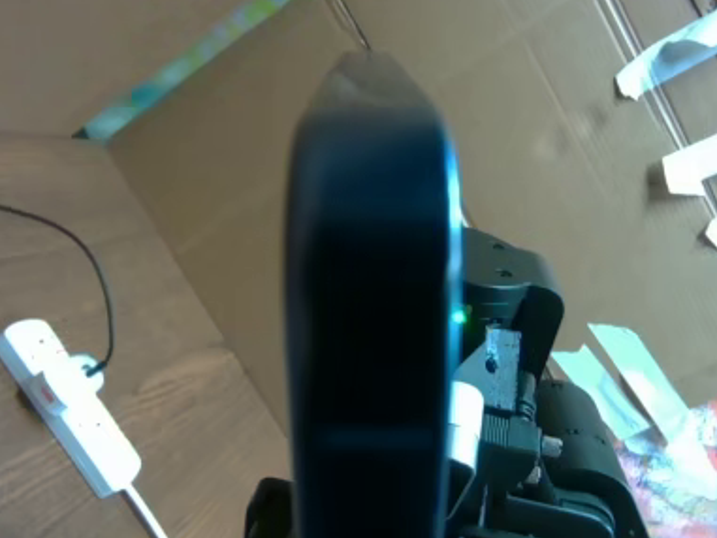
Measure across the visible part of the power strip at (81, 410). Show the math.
Actual size ≈ 21.0 cm
Edges: (19, 322), (132, 481)
Size in the image = √((132 - 19)² + (481 - 322)²) = 195 px
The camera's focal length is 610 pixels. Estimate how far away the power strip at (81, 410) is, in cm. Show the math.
Depth = focal length × actual size / size in the image = 610 × 21.0 / 195 = 65.7 cm
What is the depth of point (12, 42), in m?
0.652
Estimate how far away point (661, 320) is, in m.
0.896
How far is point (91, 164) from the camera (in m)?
0.937
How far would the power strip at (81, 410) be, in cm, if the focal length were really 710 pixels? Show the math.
Depth = focal length × actual size / size in the image = 710 × 21.0 / 195 = 76.5 cm
